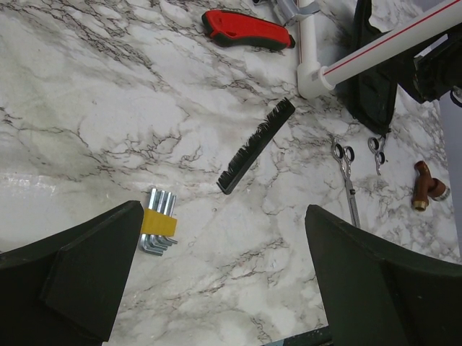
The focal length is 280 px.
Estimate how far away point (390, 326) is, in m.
0.071
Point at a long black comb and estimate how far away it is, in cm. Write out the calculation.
Pixel: (249, 151)
Edges: (247, 139), (262, 151)
Size in pixels = sqrt((262 - 247)^2 + (151 - 139)^2) = 19 px
Actual size: about 2.3 cm
Distance = focal length * actual size / size in pixels = 280 * 2.3 / 19 = 33.9 cm
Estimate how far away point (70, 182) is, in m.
0.232
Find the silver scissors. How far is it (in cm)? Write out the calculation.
Pixel: (376, 144)
Edges: (376, 138), (376, 173)
Size in pixels = 173 - 138 = 35 px
Actual size: about 6.4 cm
Distance = focal length * actual size / size in pixels = 280 * 6.4 / 35 = 51.2 cm
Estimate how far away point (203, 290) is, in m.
0.284
